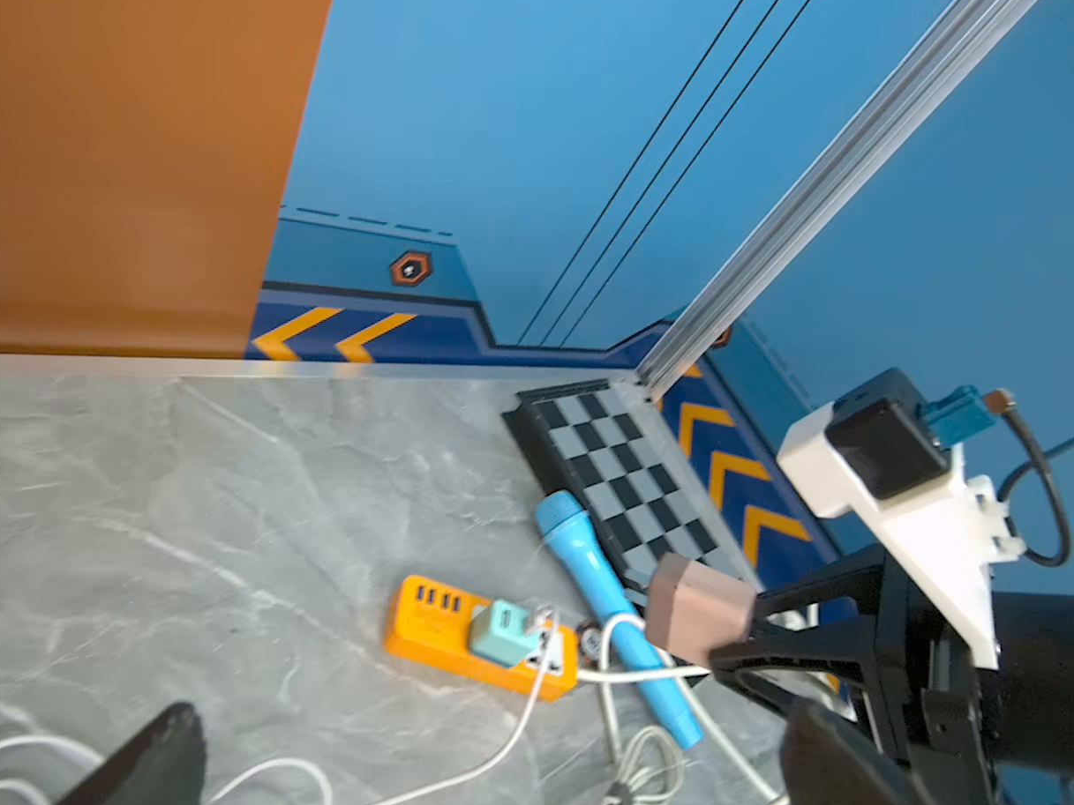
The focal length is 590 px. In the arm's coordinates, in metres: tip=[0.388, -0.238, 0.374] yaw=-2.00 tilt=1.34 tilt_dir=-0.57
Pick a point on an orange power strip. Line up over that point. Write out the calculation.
Orange power strip: pixel (437, 609)
Going straight down, the gripper lands: below the image
Gap right in the image ≈ 0.119 m
Gap up in the image ≈ 0.202 m
Image right, in the arm's axes = (cos(yaw), sin(yaw)) = (cos(-2.00), sin(-2.00)) = (-0.416, -0.909)
Image up, in the arm's axes = (-sin(yaw), cos(yaw)) = (0.909, -0.416)
Move = gap right × image right + gap up × image up = 0.119 × (-0.416, -0.909) + 0.202 × (0.909, -0.416) = (0.134, -0.192) m
Goal = tip + move = (0.388, -0.238) + (0.134, -0.192) = (0.522, -0.430) m
Distance to move = √(0.134² + (-0.192)²) = 0.234 m
Lined up to begin with (within 0.02 m)? 0.234 ≥ 0.02, so no
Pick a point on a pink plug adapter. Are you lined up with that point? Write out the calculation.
Pink plug adapter: pixel (695, 598)
Going straight down, the gripper lands: below the image
Gap right in the image ≈ 0.157 m
Gap up in the image ≈ 0.109 m
Image right, in the arm's axes = (cos(yaw), sin(yaw)) = (cos(-2.00), sin(-2.00)) = (-0.416, -0.909)
Image up, in the arm's axes = (-sin(yaw), cos(yaw)) = (0.909, -0.416)
Move = gap right × image right + gap up × image up = 0.157 × (-0.416, -0.909) + 0.109 × (0.909, -0.416) = (0.034, -0.188) m
Goal = tip + move = (0.388, -0.238) + (0.034, -0.188) = (0.422, -0.426) m
Distance to move = √(0.034² + (-0.188)²) = 0.191 m
Lined up (within 0.02 m)? 0.191 ≥ 0.02, so no
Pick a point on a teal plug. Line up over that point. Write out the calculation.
Teal plug: pixel (501, 638)
Going straight down, the gripper lands: below the image
Gap right in the image ≈ 0.153 m
Gap up in the image ≈ 0.169 m
Image right, in the arm's axes = (cos(yaw), sin(yaw)) = (cos(-2.00), sin(-2.00)) = (-0.416, -0.909)
Image up, in the arm's axes = (-sin(yaw), cos(yaw)) = (0.909, -0.416)
Move = gap right × image right + gap up × image up = 0.153 × (-0.416, -0.909) + 0.169 × (0.909, -0.416) = (0.090, -0.209) m
Goal = tip + move = (0.388, -0.238) + (0.090, -0.209) = (0.478, -0.447) m
Distance to move = √(0.090² + (-0.209)²) = 0.228 m
Lined up to begin with (within 0.02 m)? 0.228 ≥ 0.02, so no
